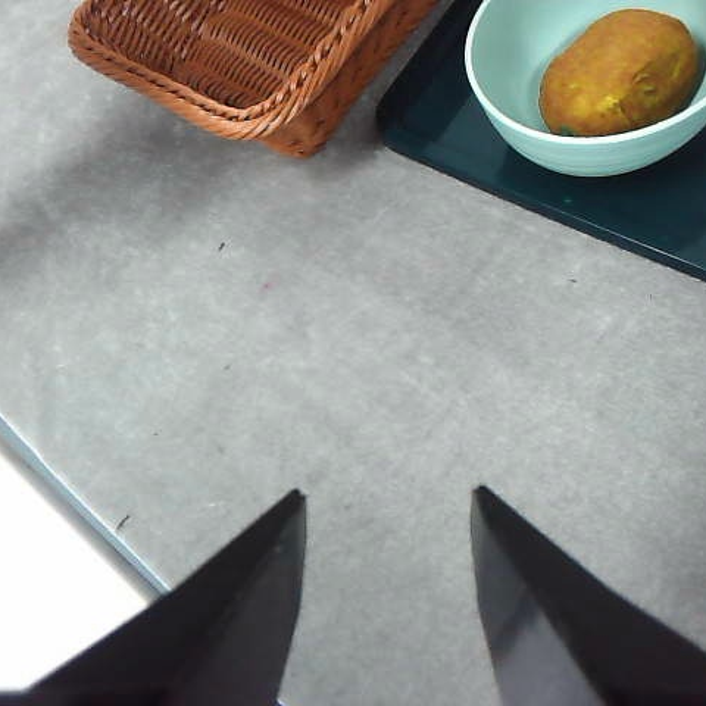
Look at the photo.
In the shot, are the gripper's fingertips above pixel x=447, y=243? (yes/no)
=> no
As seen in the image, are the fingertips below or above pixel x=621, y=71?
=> below
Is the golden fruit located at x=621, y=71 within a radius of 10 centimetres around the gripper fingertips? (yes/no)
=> no
